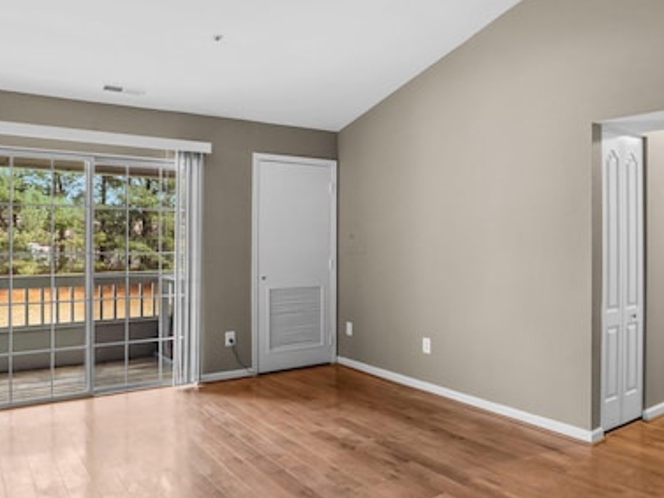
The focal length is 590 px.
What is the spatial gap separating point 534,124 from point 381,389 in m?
2.55

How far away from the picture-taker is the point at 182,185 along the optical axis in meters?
5.27

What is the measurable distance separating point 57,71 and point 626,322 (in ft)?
14.4

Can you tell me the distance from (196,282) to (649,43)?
3.94 meters

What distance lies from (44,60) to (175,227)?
65.8 inches

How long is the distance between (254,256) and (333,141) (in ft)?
4.80

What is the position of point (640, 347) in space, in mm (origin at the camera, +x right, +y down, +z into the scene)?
(2203, 705, 4051)

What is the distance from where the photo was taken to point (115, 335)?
5.22 metres

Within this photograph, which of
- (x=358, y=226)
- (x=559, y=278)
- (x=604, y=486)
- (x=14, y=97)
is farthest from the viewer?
(x=358, y=226)

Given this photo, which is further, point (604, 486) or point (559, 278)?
point (559, 278)

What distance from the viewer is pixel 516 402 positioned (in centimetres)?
413

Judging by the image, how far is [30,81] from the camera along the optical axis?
14.8 ft

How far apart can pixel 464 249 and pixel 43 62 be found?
3302 millimetres

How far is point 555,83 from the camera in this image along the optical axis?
3816 millimetres

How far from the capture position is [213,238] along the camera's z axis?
17.8 feet

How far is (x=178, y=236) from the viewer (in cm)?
530

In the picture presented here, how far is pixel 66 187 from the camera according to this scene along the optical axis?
4.93 m

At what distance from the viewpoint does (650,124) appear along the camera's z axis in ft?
11.6

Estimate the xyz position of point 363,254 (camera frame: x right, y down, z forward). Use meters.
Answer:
(0.32, 0.05, 5.76)

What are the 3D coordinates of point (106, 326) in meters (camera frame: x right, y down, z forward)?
(-1.88, 0.65, 5.16)

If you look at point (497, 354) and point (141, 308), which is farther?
point (141, 308)

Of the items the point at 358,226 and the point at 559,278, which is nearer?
the point at 559,278

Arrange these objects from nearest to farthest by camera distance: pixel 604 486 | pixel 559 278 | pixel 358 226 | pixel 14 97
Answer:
pixel 604 486
pixel 559 278
pixel 14 97
pixel 358 226
